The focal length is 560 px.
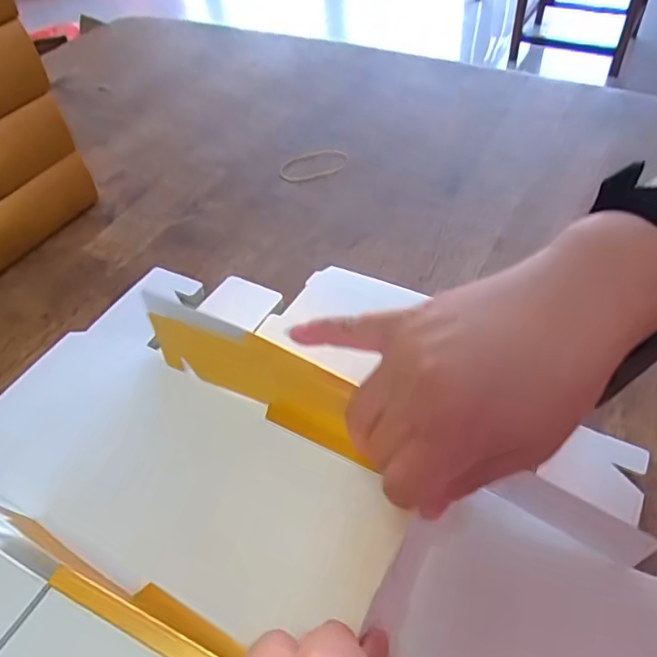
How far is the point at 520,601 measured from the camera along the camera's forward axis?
0.812ft

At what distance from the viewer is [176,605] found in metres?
0.260

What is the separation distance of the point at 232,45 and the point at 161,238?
380mm

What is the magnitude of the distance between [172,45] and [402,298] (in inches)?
22.30

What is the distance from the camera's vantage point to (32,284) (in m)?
0.446

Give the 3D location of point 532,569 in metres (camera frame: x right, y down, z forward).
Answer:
(0.093, 0.109, 0.253)

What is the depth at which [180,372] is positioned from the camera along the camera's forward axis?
1.148 feet

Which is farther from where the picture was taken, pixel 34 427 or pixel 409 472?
pixel 34 427

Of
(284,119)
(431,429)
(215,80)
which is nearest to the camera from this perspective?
(431,429)

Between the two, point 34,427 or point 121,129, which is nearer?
point 34,427

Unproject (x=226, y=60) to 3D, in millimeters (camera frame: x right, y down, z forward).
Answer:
(-124, -327, 682)

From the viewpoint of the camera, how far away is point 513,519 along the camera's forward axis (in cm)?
26.9

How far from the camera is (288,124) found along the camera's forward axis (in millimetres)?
557

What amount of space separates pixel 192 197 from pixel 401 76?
0.869ft

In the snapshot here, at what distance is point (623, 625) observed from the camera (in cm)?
23.5

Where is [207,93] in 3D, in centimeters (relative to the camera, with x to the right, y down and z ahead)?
(-13.5, -26.4, 62.6)

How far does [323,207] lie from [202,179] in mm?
124

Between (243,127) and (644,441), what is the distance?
1.496ft

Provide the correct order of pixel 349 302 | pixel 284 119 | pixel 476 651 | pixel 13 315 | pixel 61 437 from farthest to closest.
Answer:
pixel 284 119 → pixel 13 315 → pixel 349 302 → pixel 61 437 → pixel 476 651

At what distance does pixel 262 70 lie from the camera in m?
0.647

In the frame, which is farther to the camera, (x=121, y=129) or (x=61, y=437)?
(x=121, y=129)

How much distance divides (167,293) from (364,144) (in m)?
0.245

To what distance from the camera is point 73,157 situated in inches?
18.39
